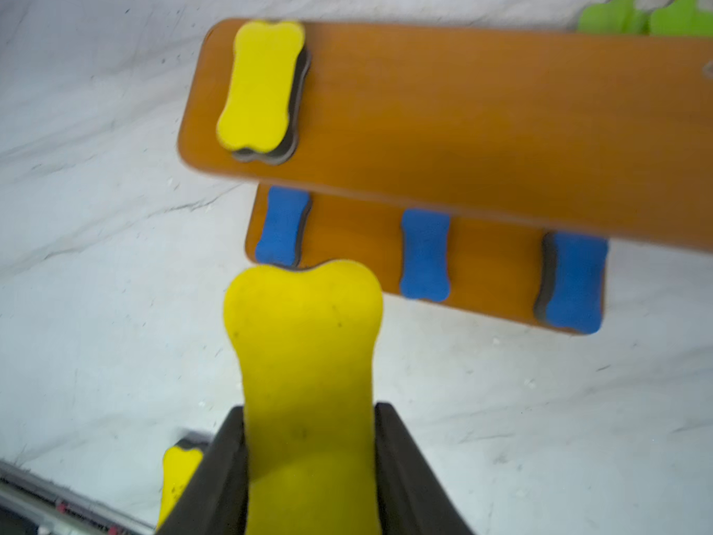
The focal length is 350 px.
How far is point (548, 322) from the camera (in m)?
0.258
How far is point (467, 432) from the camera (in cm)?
27.7
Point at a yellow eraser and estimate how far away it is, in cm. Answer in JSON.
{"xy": [254, 122], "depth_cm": 18.4}
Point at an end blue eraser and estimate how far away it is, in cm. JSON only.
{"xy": [574, 254], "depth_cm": 25.9}
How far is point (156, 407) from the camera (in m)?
0.331
